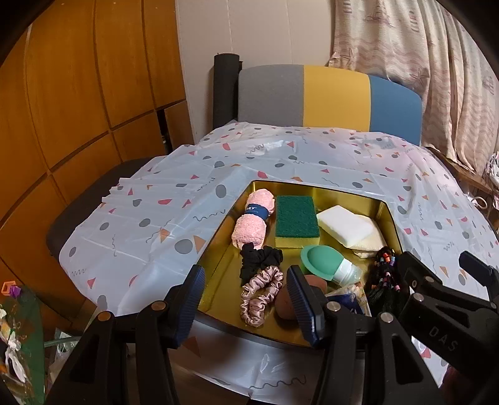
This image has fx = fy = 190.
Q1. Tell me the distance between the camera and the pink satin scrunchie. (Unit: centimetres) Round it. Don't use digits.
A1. Twenty-one centimetres

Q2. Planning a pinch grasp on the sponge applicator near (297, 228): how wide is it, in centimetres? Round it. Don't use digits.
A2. Seven centimetres

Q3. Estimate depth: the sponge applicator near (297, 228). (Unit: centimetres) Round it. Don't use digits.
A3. Twenty-nine centimetres

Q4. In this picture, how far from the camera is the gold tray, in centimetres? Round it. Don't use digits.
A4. Twenty-nine centimetres

